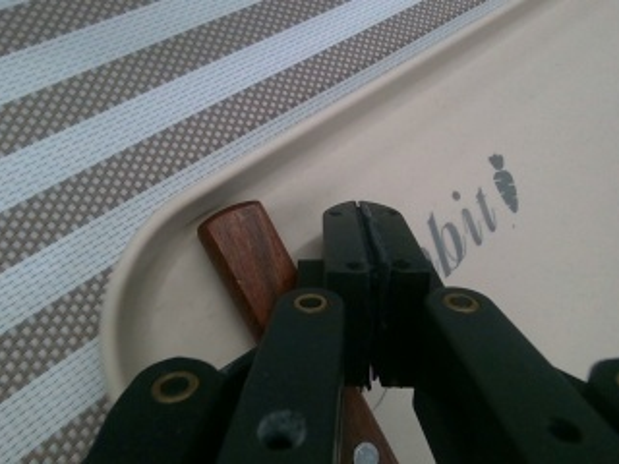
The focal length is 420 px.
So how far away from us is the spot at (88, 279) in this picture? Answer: about 0.09 m
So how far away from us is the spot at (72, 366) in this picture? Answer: about 0.09 m
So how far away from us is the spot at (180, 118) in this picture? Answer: about 0.11 m
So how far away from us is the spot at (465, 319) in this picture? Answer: about 0.07 m
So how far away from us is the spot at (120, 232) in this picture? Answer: about 0.10 m
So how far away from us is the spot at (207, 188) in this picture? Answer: about 0.09 m
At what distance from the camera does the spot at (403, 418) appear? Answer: about 0.11 m
